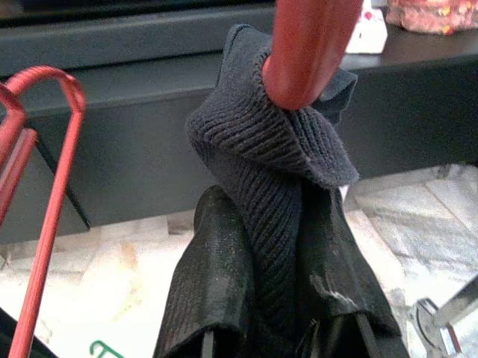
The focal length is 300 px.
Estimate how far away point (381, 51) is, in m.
0.646
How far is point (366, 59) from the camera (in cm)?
62.5
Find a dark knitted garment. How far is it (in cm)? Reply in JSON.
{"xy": [259, 148], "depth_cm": 6.1}
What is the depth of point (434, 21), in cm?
72.2
